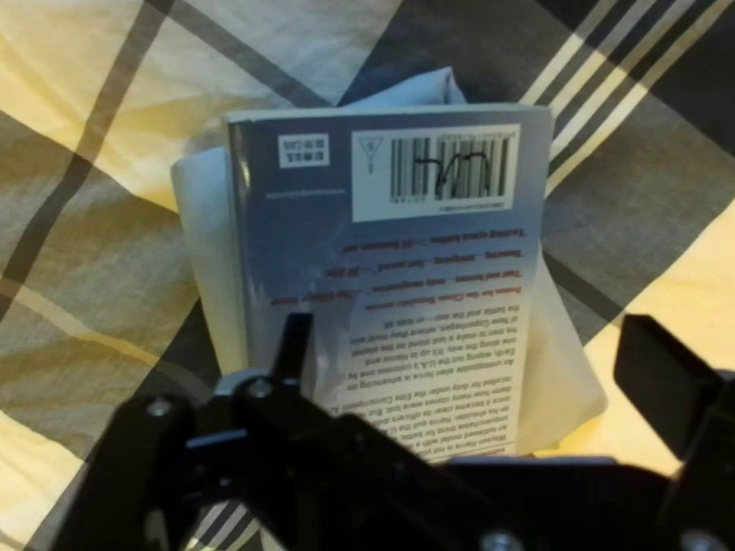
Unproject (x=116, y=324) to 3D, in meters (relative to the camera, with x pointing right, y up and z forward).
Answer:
(-0.124, -0.024, 0.275)

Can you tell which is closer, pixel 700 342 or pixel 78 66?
pixel 78 66

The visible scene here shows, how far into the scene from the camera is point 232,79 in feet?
0.747

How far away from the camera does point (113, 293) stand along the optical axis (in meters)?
0.268

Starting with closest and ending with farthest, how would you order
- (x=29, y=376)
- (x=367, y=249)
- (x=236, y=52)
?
(x=367, y=249), (x=236, y=52), (x=29, y=376)

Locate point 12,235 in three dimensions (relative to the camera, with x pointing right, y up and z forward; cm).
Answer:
(-16.6, 1.9, 26.0)

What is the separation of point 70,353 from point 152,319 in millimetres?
50

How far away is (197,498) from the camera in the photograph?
113 mm

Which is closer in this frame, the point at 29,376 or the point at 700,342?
the point at 700,342

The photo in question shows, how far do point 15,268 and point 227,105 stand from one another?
0.437 feet

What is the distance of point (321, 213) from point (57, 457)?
0.237m

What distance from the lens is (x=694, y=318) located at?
0.834ft

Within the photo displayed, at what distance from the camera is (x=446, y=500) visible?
76mm

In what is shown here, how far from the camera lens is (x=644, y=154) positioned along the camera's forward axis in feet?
0.756

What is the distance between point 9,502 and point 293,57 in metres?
0.298

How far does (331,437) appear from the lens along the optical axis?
0.093 meters

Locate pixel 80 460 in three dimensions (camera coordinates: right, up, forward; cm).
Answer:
(-15.8, -10.2, 30.6)

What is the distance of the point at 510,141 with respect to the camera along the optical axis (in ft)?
0.606

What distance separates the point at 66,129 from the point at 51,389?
13.7cm

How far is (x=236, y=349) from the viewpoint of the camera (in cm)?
21.9

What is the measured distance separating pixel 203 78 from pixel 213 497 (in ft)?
0.569

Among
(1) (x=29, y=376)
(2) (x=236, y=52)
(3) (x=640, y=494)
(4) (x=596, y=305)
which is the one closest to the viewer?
(3) (x=640, y=494)

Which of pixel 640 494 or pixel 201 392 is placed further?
pixel 201 392
